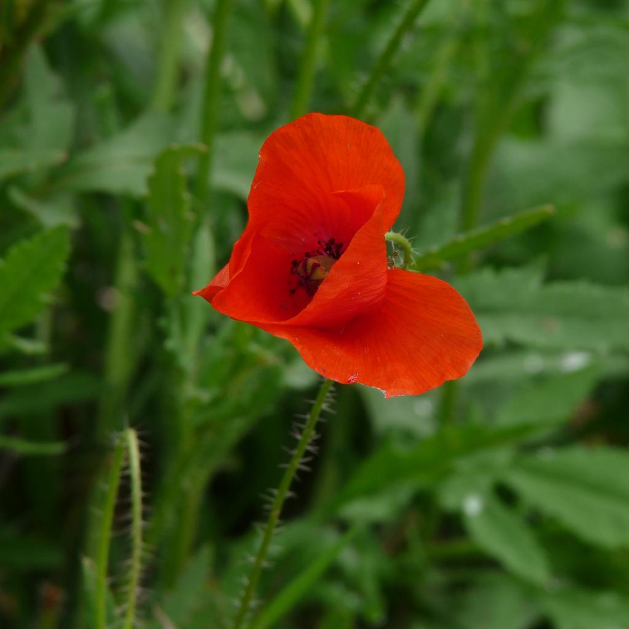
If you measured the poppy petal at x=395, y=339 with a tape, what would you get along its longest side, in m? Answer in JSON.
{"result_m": 0.038}

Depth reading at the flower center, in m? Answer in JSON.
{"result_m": 0.241}

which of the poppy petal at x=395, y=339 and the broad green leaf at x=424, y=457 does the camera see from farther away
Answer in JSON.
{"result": "broad green leaf"}

